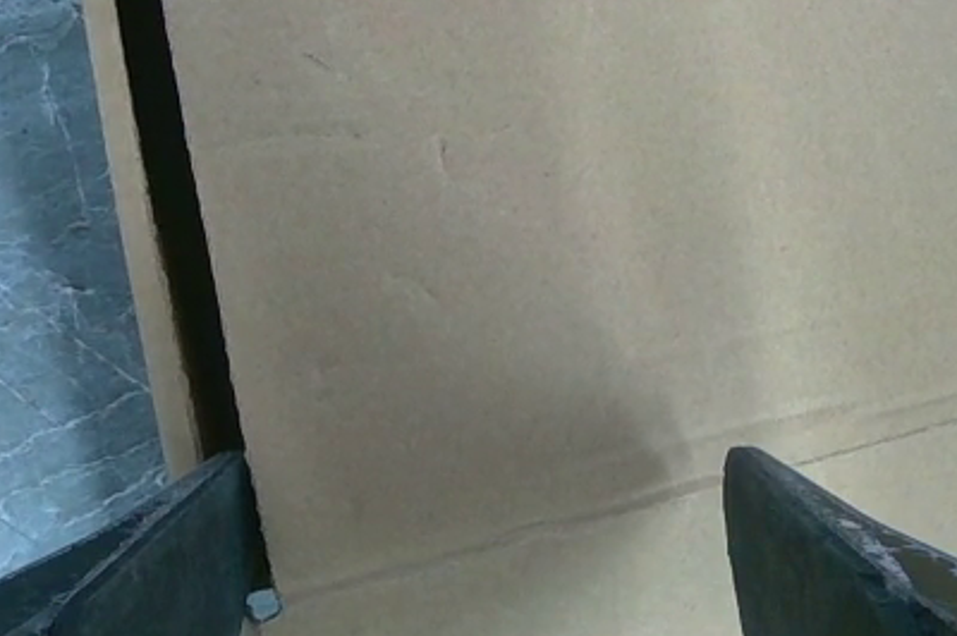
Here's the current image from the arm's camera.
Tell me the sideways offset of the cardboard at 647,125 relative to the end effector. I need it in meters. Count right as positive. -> 0.030
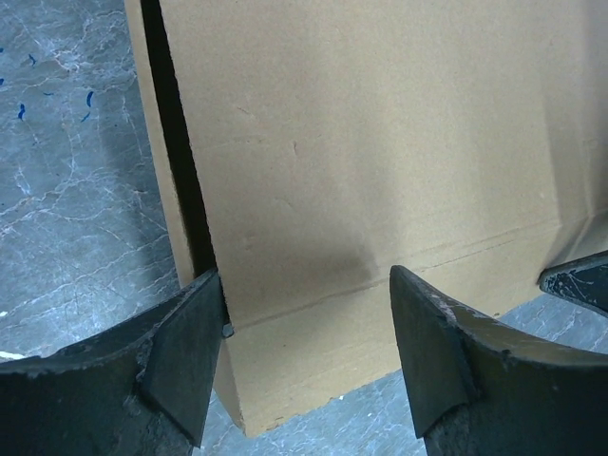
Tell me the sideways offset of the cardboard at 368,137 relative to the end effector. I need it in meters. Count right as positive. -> 0.026
